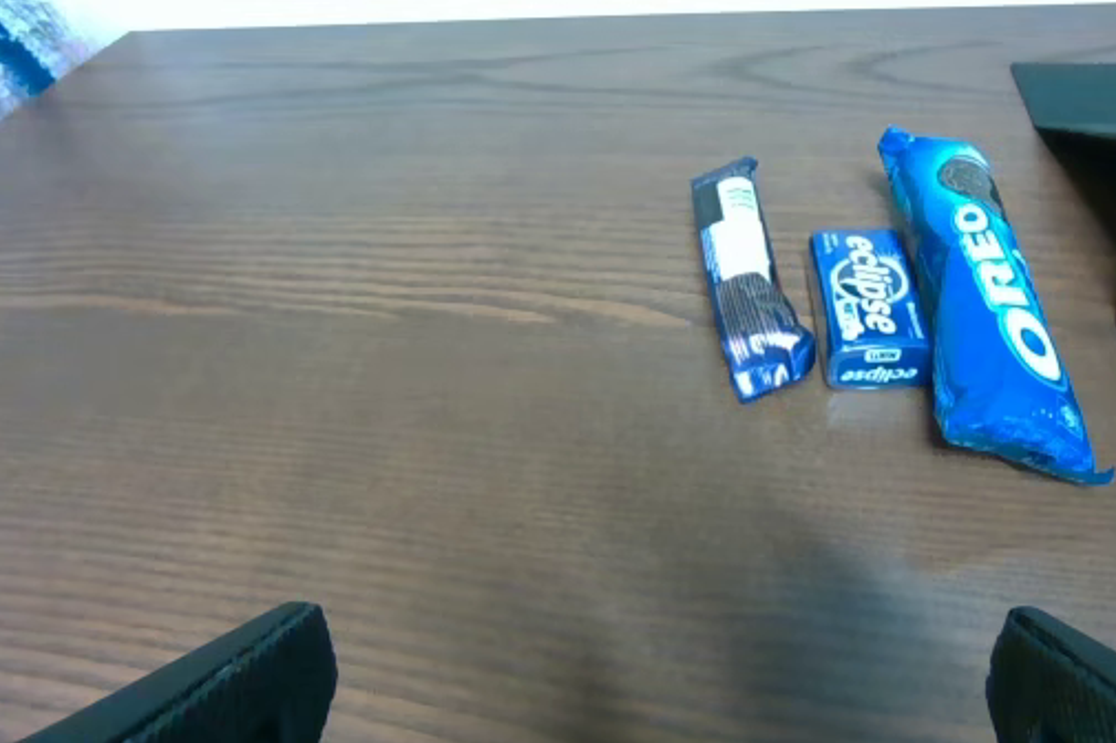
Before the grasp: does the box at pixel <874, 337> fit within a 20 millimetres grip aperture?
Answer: Nope.
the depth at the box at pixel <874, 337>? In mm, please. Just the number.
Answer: 271
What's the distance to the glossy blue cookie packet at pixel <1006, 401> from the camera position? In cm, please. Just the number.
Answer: 23.3
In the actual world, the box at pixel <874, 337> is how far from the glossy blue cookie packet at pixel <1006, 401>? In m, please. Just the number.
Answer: 0.055
